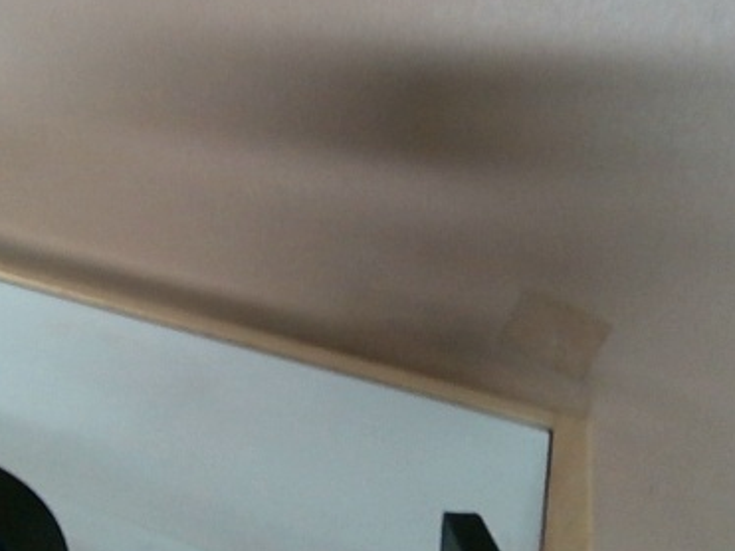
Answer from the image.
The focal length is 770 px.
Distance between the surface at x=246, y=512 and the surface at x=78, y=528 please It comes to 4.3cm.
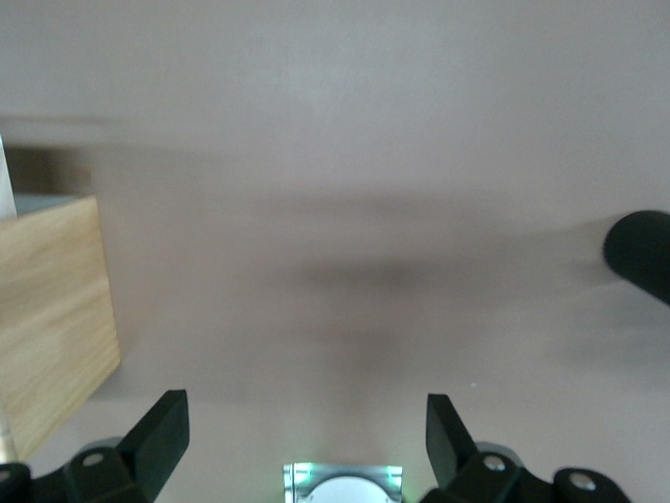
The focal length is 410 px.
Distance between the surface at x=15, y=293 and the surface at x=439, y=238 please It comes to 48.0cm.
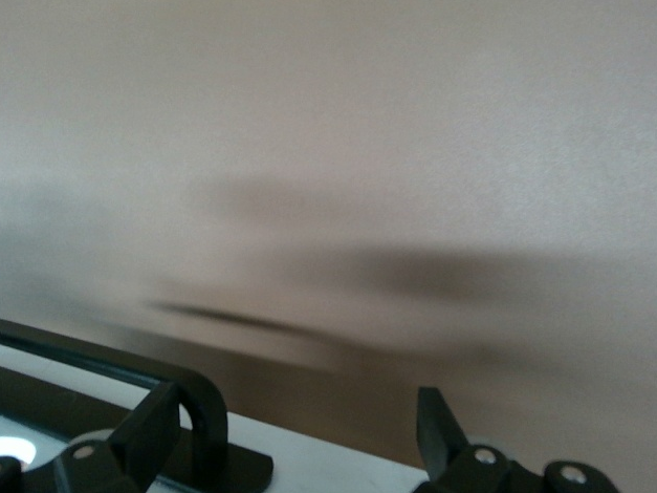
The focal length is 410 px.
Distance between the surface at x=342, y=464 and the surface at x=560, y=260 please It comes to 17.2cm.
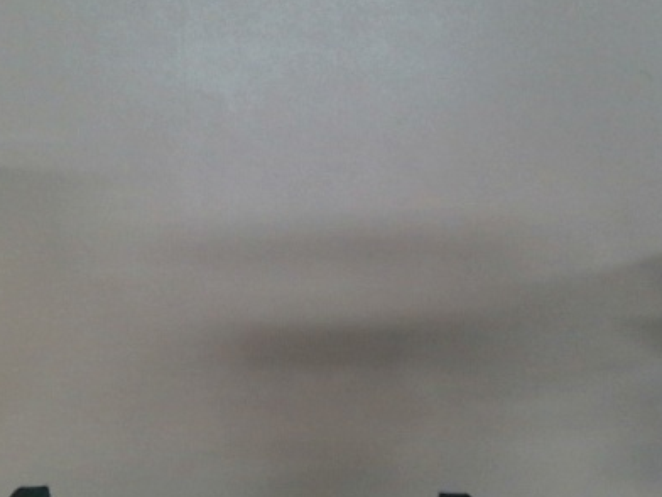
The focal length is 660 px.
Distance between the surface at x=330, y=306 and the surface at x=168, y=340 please It comes to 14.5cm.
